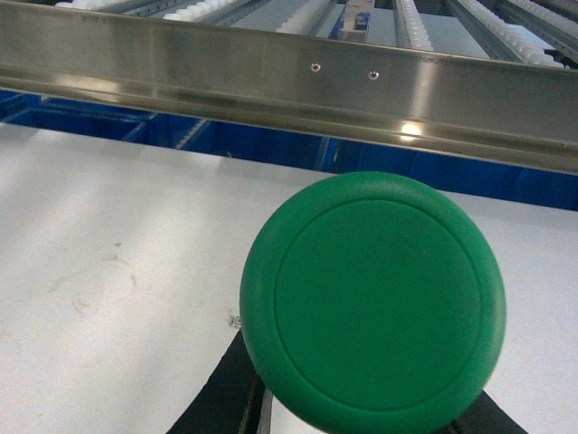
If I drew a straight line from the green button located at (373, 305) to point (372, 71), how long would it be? 363 millimeters
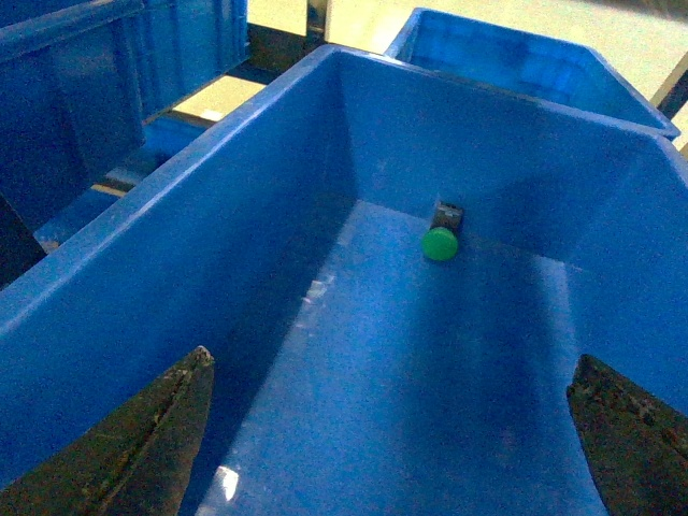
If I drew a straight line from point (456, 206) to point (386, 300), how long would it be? 157 millimeters
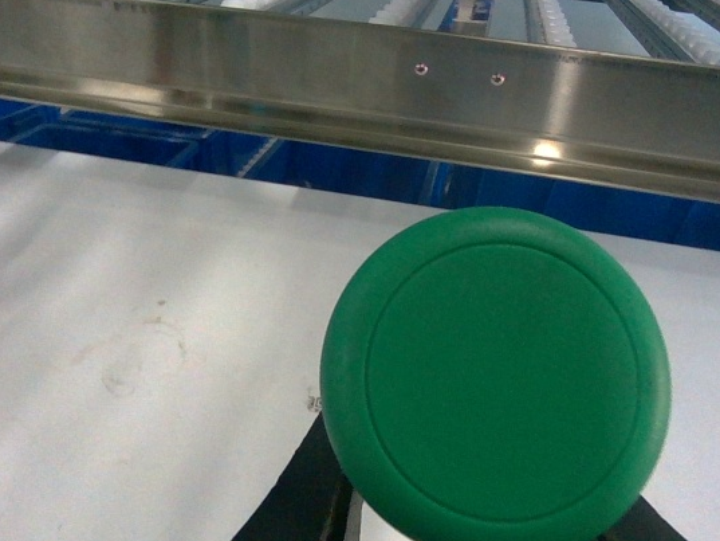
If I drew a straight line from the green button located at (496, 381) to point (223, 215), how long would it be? 474 millimeters
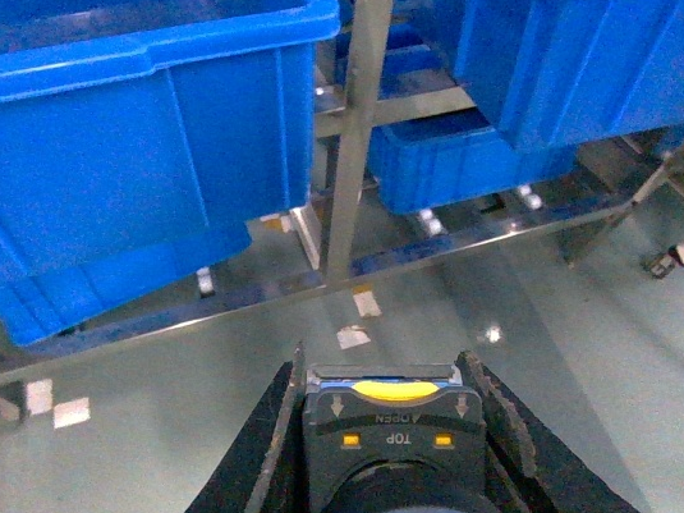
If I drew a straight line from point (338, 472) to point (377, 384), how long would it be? 18 millimeters
